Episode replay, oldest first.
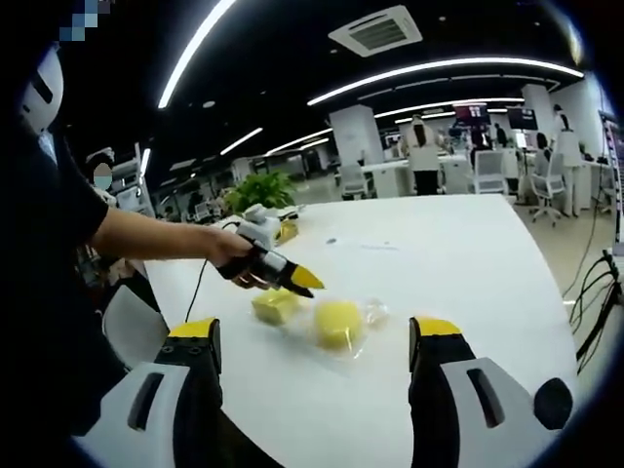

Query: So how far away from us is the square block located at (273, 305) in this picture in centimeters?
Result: ~38.5 centimeters
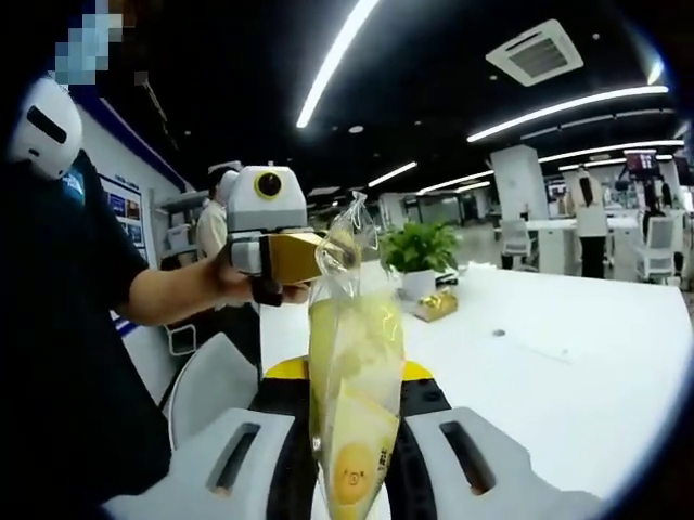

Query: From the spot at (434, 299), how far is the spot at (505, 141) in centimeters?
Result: ~511.8 centimeters
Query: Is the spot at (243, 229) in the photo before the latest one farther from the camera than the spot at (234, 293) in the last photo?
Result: yes
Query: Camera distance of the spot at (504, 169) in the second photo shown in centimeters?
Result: ~404.4 centimeters
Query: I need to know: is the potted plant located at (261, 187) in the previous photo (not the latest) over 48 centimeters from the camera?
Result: yes
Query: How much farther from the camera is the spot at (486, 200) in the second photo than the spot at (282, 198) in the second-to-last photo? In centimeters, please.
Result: 351.4 centimeters
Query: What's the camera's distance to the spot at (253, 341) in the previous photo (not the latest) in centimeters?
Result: ~34.7 centimeters
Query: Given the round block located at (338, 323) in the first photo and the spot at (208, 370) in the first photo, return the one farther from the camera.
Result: the round block located at (338, 323) in the first photo
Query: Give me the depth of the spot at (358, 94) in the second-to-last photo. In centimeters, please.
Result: ~422.9 centimeters
